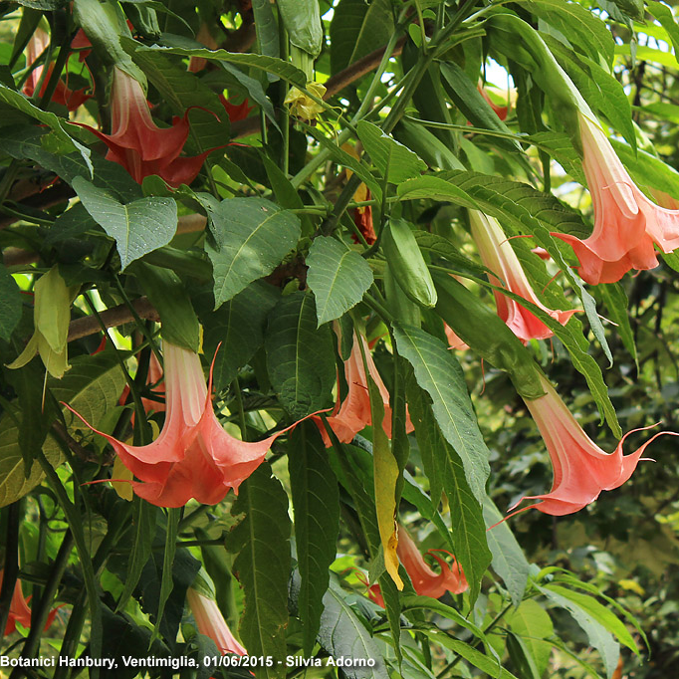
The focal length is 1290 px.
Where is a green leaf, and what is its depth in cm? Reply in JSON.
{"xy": [312, 524], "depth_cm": 116.6}
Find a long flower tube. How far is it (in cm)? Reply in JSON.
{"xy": [189, 441], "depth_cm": 99.1}
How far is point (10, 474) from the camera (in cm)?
125.9
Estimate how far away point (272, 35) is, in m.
1.193
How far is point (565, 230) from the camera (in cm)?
115.5
